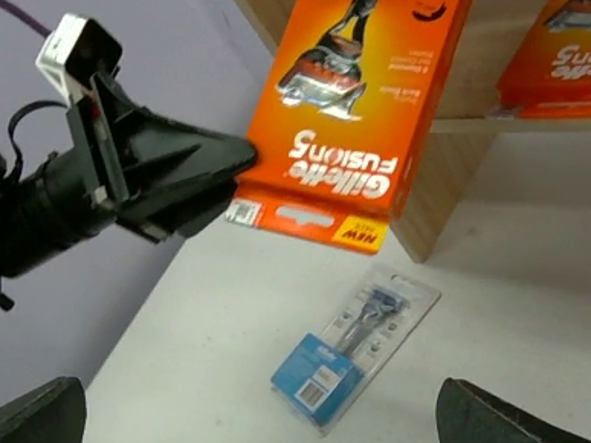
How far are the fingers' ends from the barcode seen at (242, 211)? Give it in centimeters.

21.6 cm

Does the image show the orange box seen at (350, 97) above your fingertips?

yes

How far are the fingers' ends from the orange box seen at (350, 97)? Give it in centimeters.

23.7 cm

